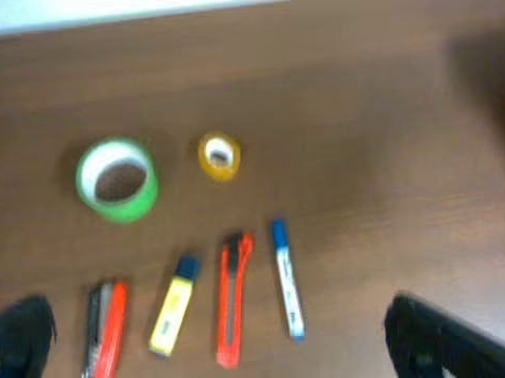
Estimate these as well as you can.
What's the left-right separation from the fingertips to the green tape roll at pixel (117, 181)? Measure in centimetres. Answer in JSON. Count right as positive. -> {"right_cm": -14.1}
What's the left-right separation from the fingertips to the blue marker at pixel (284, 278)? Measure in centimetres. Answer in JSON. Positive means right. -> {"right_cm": 7.3}
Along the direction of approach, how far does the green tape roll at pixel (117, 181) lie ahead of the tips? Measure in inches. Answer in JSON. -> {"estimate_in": 13.4}
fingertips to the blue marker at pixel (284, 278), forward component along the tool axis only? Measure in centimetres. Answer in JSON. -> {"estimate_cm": 25.1}
